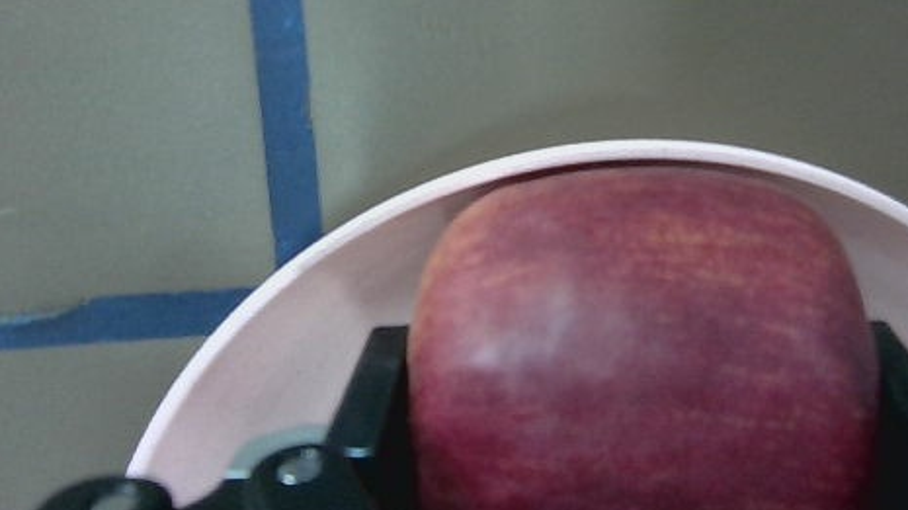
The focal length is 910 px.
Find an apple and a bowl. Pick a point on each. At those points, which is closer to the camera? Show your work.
Apple: at (645, 354), depth ≈ 12.2 cm
Bowl: at (266, 382), depth ≈ 16.7 cm
Compare the depths: 12.2 < 16.7
Answer: apple
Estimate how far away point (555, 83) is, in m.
0.182
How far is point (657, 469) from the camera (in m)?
0.119
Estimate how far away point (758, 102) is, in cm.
18.6
